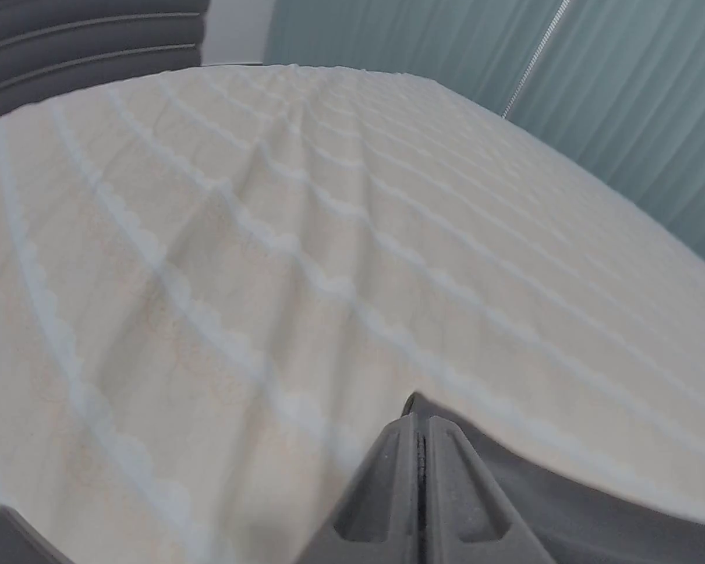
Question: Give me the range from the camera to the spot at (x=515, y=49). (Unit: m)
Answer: 0.957 meters

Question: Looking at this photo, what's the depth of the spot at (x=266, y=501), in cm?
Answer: 11.6 centimeters

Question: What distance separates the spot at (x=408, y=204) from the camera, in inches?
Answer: 12.0 inches

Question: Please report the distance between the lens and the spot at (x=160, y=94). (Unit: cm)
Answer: 35.2 centimeters

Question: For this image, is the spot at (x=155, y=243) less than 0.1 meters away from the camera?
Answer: no

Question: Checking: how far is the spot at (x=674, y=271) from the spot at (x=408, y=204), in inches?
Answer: 26.5 inches

